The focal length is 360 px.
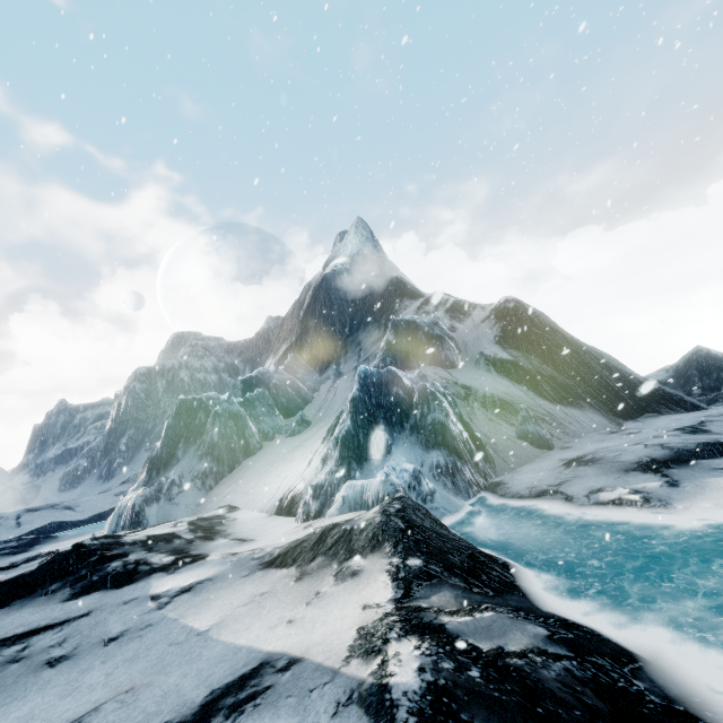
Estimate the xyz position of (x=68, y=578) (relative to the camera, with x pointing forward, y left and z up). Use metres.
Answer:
(9.05, 7.34, -5.44)

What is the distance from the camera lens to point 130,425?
61.2 meters

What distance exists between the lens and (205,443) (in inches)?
893

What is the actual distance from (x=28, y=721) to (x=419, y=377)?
1652 cm

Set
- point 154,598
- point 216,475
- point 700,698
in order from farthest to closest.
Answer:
1. point 216,475
2. point 154,598
3. point 700,698

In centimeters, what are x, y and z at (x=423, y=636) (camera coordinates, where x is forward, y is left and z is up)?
(377, -64, -287)

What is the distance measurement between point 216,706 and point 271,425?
933 inches

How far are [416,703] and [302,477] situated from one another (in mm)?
13819

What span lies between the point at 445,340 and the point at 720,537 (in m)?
18.6

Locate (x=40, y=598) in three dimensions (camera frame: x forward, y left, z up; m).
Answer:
(8.44, 7.50, -5.52)

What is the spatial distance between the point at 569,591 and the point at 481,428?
39.9 feet

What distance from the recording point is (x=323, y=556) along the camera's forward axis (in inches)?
285

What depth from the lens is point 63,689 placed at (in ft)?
17.6

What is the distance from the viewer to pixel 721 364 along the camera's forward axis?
2894 centimetres

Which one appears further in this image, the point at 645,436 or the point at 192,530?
the point at 645,436

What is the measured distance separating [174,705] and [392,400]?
1362 cm

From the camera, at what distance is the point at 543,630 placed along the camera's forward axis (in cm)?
402

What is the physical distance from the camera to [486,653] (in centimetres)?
360

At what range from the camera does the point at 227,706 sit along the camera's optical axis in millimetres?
3676

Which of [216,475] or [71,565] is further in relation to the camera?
[216,475]

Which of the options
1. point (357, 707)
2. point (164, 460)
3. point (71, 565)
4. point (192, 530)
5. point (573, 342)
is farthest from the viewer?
point (573, 342)

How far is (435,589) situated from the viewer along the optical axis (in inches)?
207

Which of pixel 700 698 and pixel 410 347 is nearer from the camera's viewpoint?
pixel 700 698
